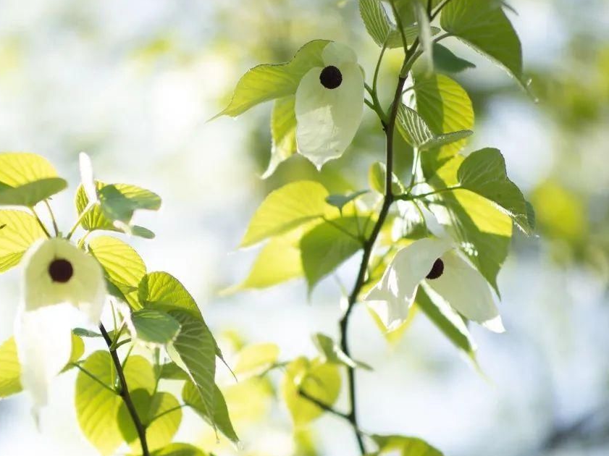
camera depth of the green leaf seen at 188,334: 45.4 in
the white flower bract pair seen at 53,310 depth from viewpoint: 44.1 in
measured depth of the surface at 134,272: 47.2 in
